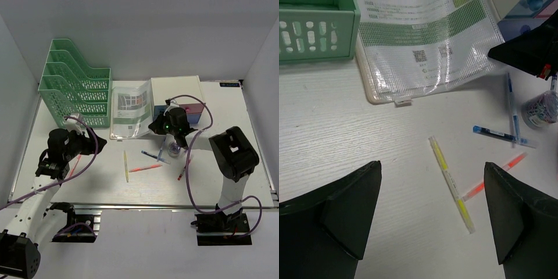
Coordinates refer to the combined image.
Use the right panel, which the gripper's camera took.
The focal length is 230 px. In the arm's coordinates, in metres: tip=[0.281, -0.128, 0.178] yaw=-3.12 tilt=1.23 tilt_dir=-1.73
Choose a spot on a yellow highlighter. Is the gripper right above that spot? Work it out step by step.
Yellow highlighter: pixel (449, 183)
Spot straight below the gripper: (378, 189)
Offset right in the picture ≈ 0.102 m
Offset up in the picture ≈ 0.014 m
Picture right, in the arm's axes = (cos(yaw), sin(yaw)) = (cos(-3.12), sin(-3.12)) = (-1.000, -0.022)
Picture up, in the arm's axes = (-sin(yaw), cos(yaw)) = (0.022, -1.000)
Move = offset right × picture right + offset up × picture up = 0.102 × (-1.000, -0.022) + 0.014 × (0.022, -1.000) = (-0.102, -0.016) m
Goal = tip + move = (0.281, -0.128) + (-0.102, -0.016) = (0.179, -0.144) m
Distance to move = √((-0.102)² + (-0.016)²) = 0.103 m
Lined up (within 0.02 m)? 0.103 ≥ 0.02, so no
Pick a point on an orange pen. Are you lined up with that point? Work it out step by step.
Orange pen: pixel (477, 189)
Spot straight below the gripper: (378, 189)
Offset right in the picture ≈ 0.151 m
Offset up in the picture ≈ 0.007 m
Picture right, in the arm's axes = (cos(yaw), sin(yaw)) = (cos(-3.12), sin(-3.12)) = (-1.000, -0.022)
Picture up, in the arm's axes = (-sin(yaw), cos(yaw)) = (0.022, -1.000)
Move = offset right × picture right + offset up × picture up = 0.151 × (-1.000, -0.022) + 0.007 × (0.022, -1.000) = (-0.151, -0.010) m
Goal = tip + move = (0.281, -0.128) + (-0.151, -0.010) = (0.130, -0.138) m
Distance to move = √((-0.151)² + (-0.010)²) = 0.151 m
Lined up (within 0.02 m)? 0.151 ≥ 0.02, so no
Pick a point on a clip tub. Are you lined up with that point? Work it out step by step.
Clip tub: pixel (541, 108)
Spot straight below the gripper: (378, 189)
Offset right in the picture ≈ 0.265 m
Offset up in the picture ≈ 0.149 m
Picture right, in the arm's axes = (cos(yaw), sin(yaw)) = (cos(-3.12), sin(-3.12)) = (-1.000, -0.022)
Picture up, in the arm's axes = (-sin(yaw), cos(yaw)) = (0.022, -1.000)
Move = offset right × picture right + offset up × picture up = 0.265 × (-1.000, -0.022) + 0.149 × (0.022, -1.000) = (-0.262, -0.155) m
Goal = tip + move = (0.281, -0.128) + (-0.262, -0.155) = (0.019, -0.283) m
Distance to move = √((-0.262)² + (-0.155)²) = 0.304 m
Lined up (within 0.02 m)? 0.304 ≥ 0.02, so no
